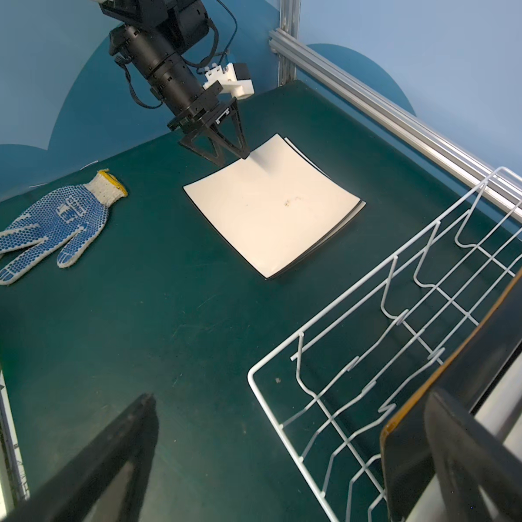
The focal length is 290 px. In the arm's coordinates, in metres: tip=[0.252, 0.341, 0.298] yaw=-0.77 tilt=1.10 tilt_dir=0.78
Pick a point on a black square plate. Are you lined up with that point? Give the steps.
Black square plate: at (488, 353)
Going straight down, the gripper lands at: (270, 450)
Error right in the picture ≈ 0.141 m
Error up in the picture ≈ 0.042 m
Picture right, in the arm's axes = (cos(yaw), sin(yaw)) = (cos(-0.77), sin(-0.77)) = (0.718, -0.696)
Picture up, in the arm's axes = (-sin(yaw), cos(yaw)) = (0.696, 0.718)
Move = error right · picture right + error up · picture up = 0.141 · (0.718, -0.696) + 0.042 · (0.696, 0.718) = (0.130, -0.068) m
Target = tip + move = (0.252, 0.341) + (0.130, -0.068) = (0.382, 0.273) m
Length of the move = √(0.130² + (-0.068)²) = 0.147 m
Lined up (within 0.02 m)? 0.147 ≥ 0.02, so no
